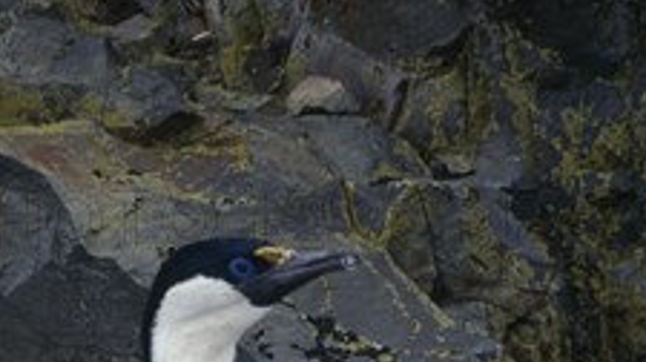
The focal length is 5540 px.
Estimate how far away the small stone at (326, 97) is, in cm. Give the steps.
Edge pixels: (284, 102), (357, 101)
Real size ≈ 23.9 cm
Size in pixels = sqrt((357 - 284)^2 + (102 - 101)^2) = 73 px
Distance = focal length * real size / size in pixels = 5540 * 23.9 / 73 = 1813.8 cm
